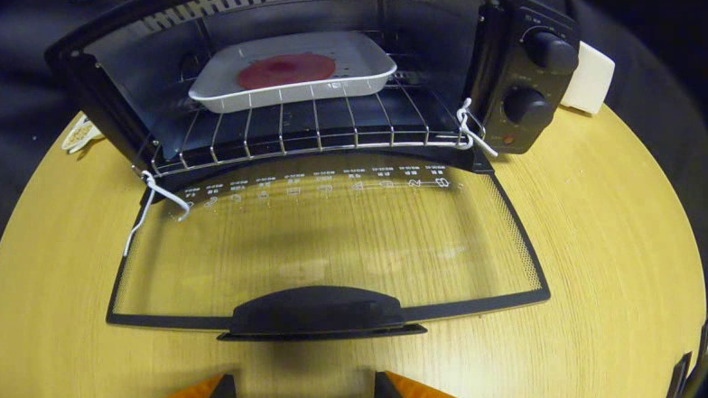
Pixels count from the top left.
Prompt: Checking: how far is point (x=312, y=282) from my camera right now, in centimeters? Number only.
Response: 18.2

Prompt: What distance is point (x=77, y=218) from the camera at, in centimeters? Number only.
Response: 22.1

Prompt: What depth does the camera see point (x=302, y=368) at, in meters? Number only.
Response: 0.148

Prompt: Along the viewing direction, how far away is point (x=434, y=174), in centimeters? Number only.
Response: 24.6

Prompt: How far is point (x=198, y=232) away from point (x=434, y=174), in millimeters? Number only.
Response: 200

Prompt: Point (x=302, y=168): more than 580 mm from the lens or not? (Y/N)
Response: N

